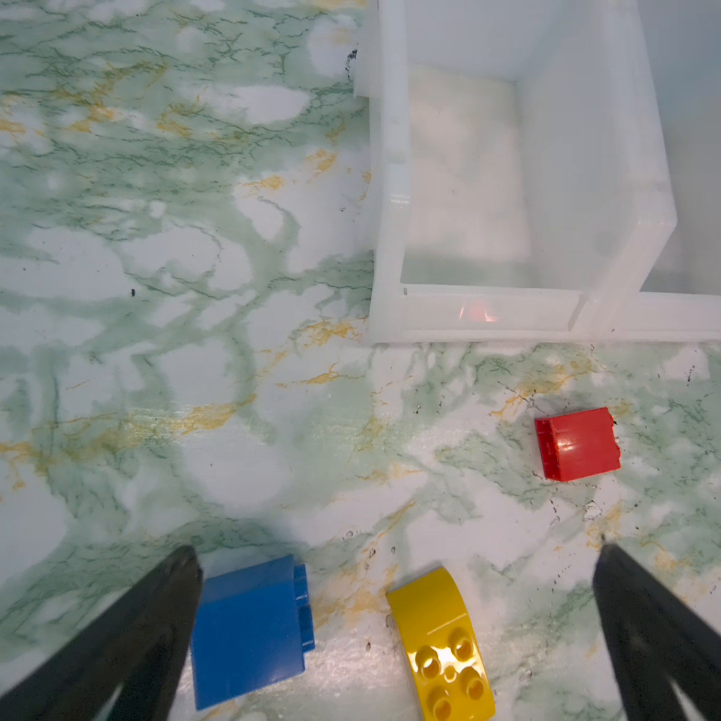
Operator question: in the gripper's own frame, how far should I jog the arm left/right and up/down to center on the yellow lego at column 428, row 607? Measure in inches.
It's 0.7 in to the right and 4.0 in down in the gripper's frame.
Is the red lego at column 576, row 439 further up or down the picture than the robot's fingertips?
The red lego at column 576, row 439 is further up in the picture.
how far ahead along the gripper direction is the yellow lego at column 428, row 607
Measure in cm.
About 5.3 cm.
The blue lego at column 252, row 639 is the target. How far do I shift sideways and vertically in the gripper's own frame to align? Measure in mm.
To line the gripper up with the blue lego at column 252, row 639 in its own frame, it should move 53 mm to the left and 77 mm down.
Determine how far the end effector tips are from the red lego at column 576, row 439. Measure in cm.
approx 16.0 cm
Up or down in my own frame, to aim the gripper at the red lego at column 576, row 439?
In gripper coordinates, pointing straight at the red lego at column 576, row 439 requires the gripper to move down.
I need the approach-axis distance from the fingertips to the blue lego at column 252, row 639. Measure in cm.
2.8 cm more.
